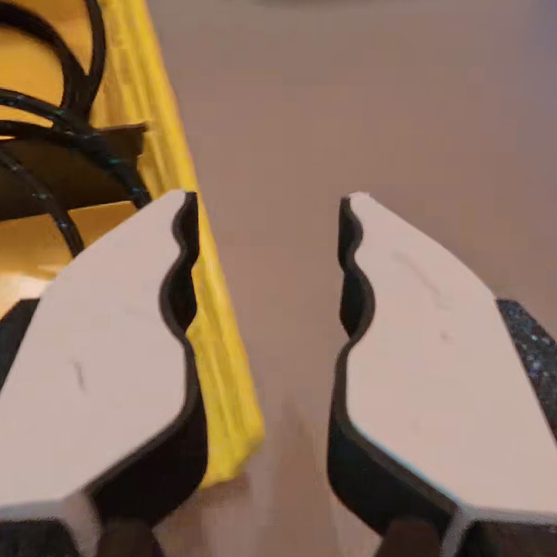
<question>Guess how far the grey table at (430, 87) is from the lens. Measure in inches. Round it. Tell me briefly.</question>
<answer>The distance from the camera to the grey table at (430, 87) is 15 in.</answer>
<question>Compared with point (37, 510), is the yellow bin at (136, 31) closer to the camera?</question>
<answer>No.</answer>
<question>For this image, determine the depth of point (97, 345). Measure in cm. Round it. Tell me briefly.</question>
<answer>The z-distance from the camera to point (97, 345) is 8 cm.</answer>
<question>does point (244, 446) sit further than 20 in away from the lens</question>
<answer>No.</answer>
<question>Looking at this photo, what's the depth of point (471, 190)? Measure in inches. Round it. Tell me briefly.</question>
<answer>The distance from the camera to point (471, 190) is 14 in.</answer>
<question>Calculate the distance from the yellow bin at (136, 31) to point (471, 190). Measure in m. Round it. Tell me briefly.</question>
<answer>The estimated distance from point (471, 190) to the yellow bin at (136, 31) is 0.24 m.</answer>
